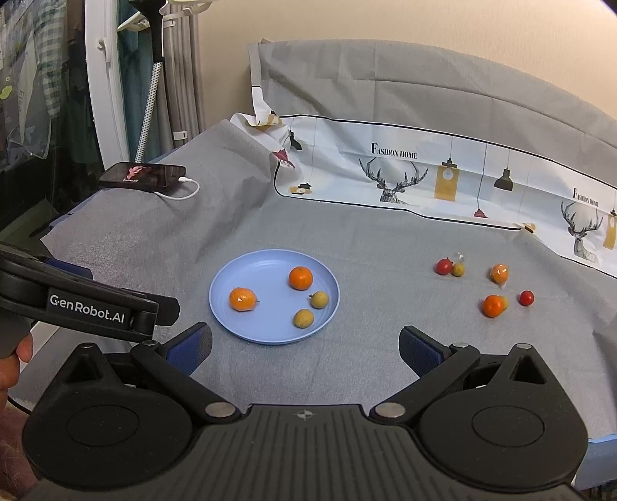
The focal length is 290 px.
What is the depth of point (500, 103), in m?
0.543
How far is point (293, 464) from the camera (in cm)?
4.2
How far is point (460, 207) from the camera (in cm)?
68.3
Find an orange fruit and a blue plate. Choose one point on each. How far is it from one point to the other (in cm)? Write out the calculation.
Orange fruit: pixel (300, 277), depth ≈ 45.4 cm
Blue plate: pixel (262, 272), depth ≈ 48.7 cm
Gap across the image ≈ 6.7 cm
Depth gap = 48.7 - 45.4 = 3.3 cm
Distance = sqrt(gap across the image^2 + depth gap^2) = sqrt(6.7^2 + 3.3^2) = 7.5 cm
